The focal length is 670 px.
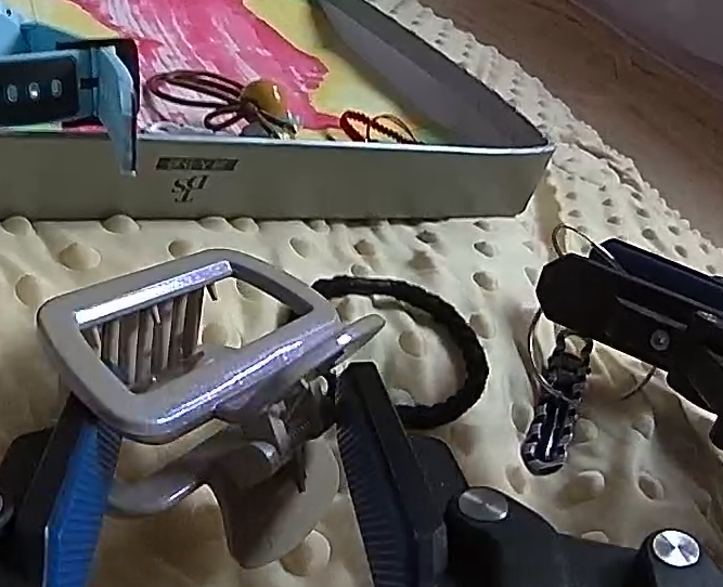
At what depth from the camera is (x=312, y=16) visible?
15.30 inches

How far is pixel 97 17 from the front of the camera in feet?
0.973

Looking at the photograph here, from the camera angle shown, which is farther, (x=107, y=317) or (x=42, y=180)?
(x=42, y=180)

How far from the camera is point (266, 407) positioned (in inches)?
4.25

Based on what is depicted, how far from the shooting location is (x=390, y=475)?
0.090m

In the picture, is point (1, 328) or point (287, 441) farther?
point (1, 328)

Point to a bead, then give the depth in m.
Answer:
(271, 96), 0.235 m

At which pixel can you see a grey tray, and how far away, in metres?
(67, 184), 0.162 metres

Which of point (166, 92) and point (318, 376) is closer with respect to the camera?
point (318, 376)

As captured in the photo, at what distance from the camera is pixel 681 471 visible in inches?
7.25

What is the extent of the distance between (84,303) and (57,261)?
2.26 inches

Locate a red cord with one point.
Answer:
[374, 126]

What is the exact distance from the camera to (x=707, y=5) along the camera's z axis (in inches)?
37.59

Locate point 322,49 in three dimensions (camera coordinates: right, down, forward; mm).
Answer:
(-20, -141, 368)

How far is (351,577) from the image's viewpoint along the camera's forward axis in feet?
0.439

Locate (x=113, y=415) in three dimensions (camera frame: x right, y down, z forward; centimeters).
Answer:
(-3.5, 1.8, 9.1)

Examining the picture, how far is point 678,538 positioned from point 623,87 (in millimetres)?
868

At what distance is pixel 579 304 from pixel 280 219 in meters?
0.097

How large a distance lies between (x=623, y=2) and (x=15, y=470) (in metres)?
1.264

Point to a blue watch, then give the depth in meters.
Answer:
[0, 79], 0.148 meters

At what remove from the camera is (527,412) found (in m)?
0.193
